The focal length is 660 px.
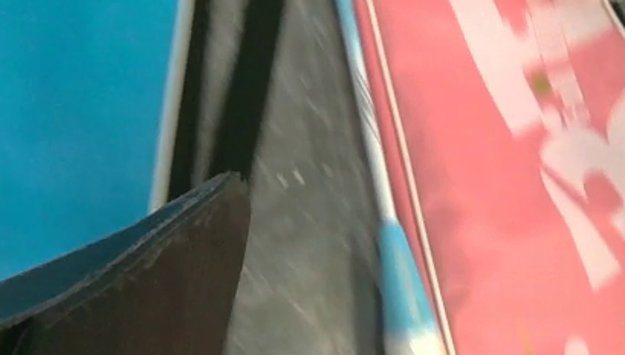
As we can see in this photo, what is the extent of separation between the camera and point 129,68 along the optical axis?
275mm

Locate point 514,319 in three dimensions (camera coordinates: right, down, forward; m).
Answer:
(0.093, 0.065, 0.300)

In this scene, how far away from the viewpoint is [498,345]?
29.5cm

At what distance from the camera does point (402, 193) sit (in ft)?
0.97

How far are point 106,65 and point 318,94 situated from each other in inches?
3.50

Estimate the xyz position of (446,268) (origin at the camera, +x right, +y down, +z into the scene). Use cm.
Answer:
(6.0, 4.1, 29.5)

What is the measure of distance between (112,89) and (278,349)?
0.400ft

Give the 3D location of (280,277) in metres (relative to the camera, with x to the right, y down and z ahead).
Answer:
(-0.012, 0.041, 0.290)

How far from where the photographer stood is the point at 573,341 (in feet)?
1.01

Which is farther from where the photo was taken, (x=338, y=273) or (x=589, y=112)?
(x=589, y=112)

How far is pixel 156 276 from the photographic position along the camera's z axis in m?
0.11

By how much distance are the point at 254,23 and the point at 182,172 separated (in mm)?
75

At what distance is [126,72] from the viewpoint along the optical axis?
0.900 ft

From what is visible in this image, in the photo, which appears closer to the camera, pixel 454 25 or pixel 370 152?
pixel 370 152

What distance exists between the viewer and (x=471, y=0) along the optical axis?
32.1 centimetres

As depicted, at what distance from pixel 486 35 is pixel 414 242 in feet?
0.37

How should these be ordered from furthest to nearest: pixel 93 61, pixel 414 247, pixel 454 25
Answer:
pixel 454 25 → pixel 414 247 → pixel 93 61

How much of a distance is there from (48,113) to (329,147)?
11.1cm

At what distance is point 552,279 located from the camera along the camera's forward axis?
12.19 inches

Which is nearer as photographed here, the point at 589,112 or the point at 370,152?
the point at 370,152

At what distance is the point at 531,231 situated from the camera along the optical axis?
311 mm

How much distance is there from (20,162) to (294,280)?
111 mm

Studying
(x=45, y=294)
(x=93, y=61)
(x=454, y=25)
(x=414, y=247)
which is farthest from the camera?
(x=454, y=25)
